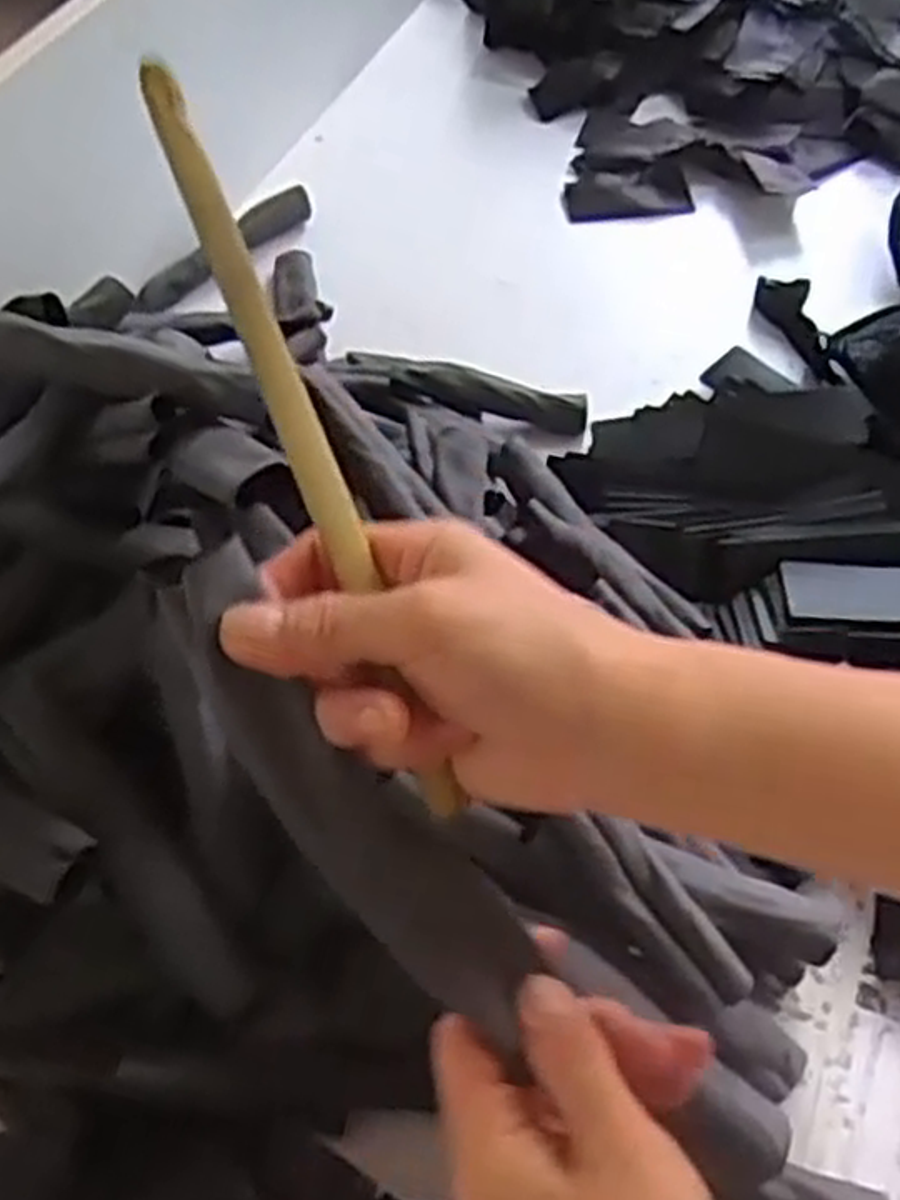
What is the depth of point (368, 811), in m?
0.36
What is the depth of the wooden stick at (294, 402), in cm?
38.7
